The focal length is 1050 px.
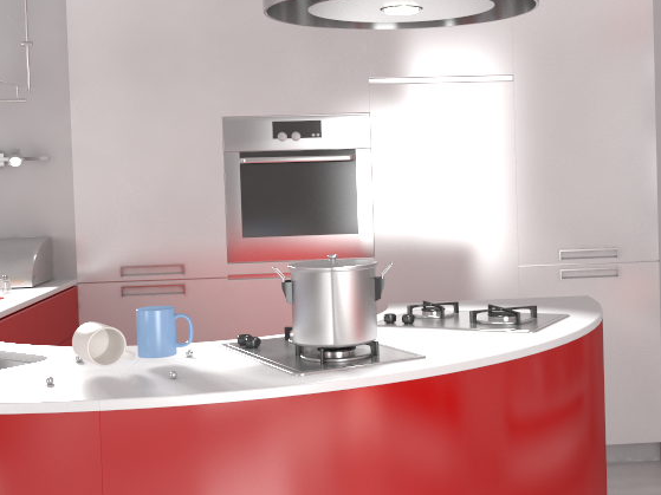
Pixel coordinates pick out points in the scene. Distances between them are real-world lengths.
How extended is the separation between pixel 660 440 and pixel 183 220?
220cm

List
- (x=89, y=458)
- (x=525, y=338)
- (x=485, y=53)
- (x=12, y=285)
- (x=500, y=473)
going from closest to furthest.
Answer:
1. (x=89, y=458)
2. (x=500, y=473)
3. (x=525, y=338)
4. (x=12, y=285)
5. (x=485, y=53)

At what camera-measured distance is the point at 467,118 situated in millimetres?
4285

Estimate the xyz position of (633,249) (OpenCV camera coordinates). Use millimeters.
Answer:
(1272, 11, 4329)

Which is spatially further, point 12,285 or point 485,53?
point 485,53

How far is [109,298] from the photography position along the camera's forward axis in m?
4.33

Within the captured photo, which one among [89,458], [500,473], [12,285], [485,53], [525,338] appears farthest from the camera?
[485,53]

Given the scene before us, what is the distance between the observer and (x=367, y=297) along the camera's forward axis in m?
2.18

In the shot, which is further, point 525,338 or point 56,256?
point 56,256

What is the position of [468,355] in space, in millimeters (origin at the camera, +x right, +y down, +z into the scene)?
(293, 228, 2215)

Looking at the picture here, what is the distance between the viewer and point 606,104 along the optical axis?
14.1ft

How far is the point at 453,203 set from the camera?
14.1 feet

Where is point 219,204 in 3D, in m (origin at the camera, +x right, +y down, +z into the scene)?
(-0.45, -0.17, 4.31)

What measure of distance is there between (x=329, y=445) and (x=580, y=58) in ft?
9.00

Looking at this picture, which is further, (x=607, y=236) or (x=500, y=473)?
(x=607, y=236)

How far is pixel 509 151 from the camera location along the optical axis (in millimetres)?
4298

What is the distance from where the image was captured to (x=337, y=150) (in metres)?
4.29

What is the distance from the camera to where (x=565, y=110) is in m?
4.29

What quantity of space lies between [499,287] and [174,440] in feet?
8.50

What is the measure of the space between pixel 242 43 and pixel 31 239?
114cm

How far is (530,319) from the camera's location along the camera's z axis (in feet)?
8.55

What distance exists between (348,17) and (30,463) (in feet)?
4.17

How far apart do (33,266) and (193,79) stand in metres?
0.96
